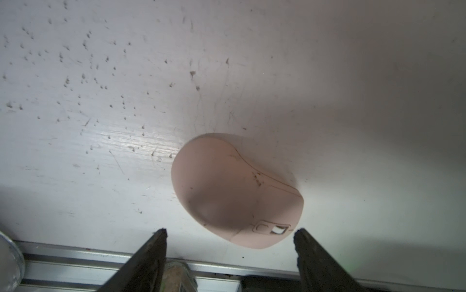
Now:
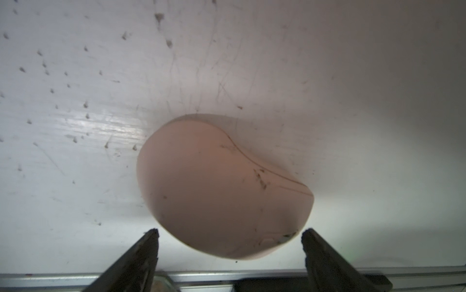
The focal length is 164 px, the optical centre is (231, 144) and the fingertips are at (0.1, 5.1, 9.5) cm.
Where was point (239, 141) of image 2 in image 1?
[244, 152]
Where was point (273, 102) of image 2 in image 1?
[269, 125]
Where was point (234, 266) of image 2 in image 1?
[241, 261]
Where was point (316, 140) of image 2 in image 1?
[306, 153]
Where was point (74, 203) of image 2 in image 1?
[126, 195]
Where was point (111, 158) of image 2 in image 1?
[154, 163]
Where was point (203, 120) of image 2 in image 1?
[218, 137]
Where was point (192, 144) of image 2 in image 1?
[210, 154]
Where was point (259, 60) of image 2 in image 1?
[258, 97]
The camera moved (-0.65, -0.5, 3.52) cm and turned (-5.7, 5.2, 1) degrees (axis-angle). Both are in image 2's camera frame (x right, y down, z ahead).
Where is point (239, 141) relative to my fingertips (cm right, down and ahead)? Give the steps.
In image 1: (244, 152)
Lens distortion: small
Without the rotation = (244, 152) rotated by (5.7, -5.2, -1) degrees = (229, 136)
Parallax in x = 229 - 239 = -10 px
Pixels from centre = 229 - 231 = -2 px
Depth = (focal length * move right - pixels from centre * move ahead) / parallax = (164 * (-0.65) - (-2) * 3.52) / (-10) = (-106.6 - (-7.04)) / (-10) = -99.56 / (-10) = 10.0 cm
Right of the camera = (x - centre x) * depth / focal length = (239 - 231) * 10.0 / 164 = 0.5 cm
Down from the camera = (y - centre y) * depth / focal length = (141 - 144) * 10.0 / 164 = -0.2 cm
From the fingertips = (right, down, depth) - fingertips = (0.5, -0.2, 10.0) - (0.1, 5.1, 9.5) = (0.4, -5.3, 0.5) cm
If I closed now, would that point be between the fingertips? no
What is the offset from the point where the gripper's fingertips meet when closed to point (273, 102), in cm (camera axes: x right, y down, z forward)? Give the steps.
In image 1: (269, 125)
Lens distortion: small
Without the rotation = (269, 125) rotated by (5.7, -5.2, -1) degrees = (254, 108)
Parallax in x = 254 - 273 = -19 px
Pixels from centre = 254 - 231 = 23 px
Depth = (focal length * move right - pixels from centre * move ahead) / parallax = (164 * (-0.65) - 23 * 3.52) / (-19) = (-106.6 - 80.96) / (-19) = -187.56 / (-19) = 9.9 cm
Right of the camera ≈ 2.5 cm
Down from the camera ≈ -2.3 cm
From the fingertips = (right, down, depth) - fingertips = (2.5, -2.3, 9.9) - (0.1, 5.1, 9.5) = (2.4, -7.4, 0.4) cm
If I closed now, would that point be between the fingertips? no
